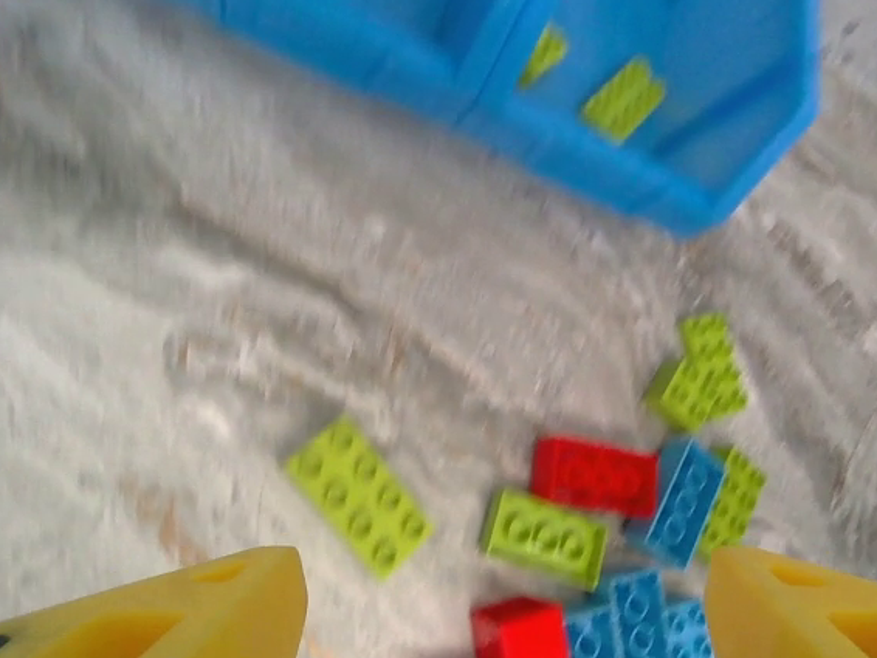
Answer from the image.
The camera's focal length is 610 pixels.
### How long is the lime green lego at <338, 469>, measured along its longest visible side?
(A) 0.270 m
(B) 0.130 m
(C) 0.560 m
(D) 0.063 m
D

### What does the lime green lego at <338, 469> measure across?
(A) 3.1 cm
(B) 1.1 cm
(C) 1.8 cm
A

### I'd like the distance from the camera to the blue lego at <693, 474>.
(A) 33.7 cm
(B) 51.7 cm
A

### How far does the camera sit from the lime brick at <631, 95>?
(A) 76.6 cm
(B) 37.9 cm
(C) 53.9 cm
B

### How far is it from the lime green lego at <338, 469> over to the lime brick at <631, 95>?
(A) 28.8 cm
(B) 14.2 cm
A

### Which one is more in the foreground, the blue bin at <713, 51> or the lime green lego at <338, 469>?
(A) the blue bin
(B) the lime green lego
B

